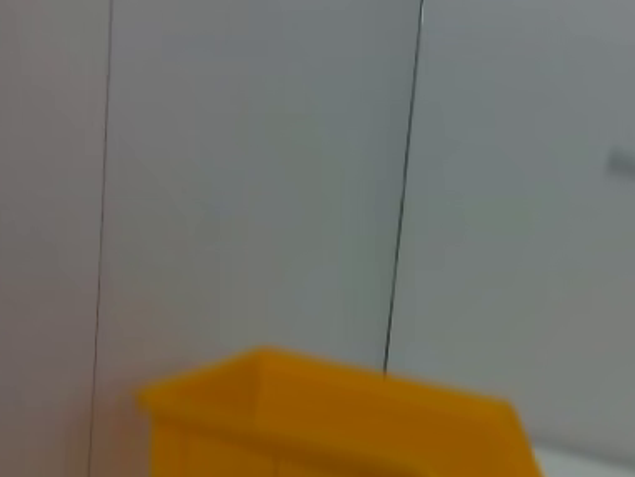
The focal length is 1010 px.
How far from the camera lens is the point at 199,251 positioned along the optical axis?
696mm

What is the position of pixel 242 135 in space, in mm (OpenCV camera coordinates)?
(-53, -72, 718)

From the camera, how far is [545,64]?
87.5cm

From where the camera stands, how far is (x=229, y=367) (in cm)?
66.0

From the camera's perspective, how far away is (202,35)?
66.4 cm

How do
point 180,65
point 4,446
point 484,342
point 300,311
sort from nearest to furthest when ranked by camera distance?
point 4,446 < point 180,65 < point 300,311 < point 484,342

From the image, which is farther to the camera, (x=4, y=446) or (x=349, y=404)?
(x=349, y=404)

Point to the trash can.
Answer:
[355,446]

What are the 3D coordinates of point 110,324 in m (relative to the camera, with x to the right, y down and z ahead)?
(-0.129, 0.054, 0.630)

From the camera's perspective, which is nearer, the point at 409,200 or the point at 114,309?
the point at 114,309

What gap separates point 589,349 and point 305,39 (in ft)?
1.202

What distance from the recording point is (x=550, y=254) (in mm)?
891

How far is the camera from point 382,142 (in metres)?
0.901

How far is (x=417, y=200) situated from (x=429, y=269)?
0.212 feet

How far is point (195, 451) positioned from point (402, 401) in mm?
145

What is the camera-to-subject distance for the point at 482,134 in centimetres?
90.7

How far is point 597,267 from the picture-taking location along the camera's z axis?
2.868ft

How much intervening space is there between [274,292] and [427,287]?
8.30 inches
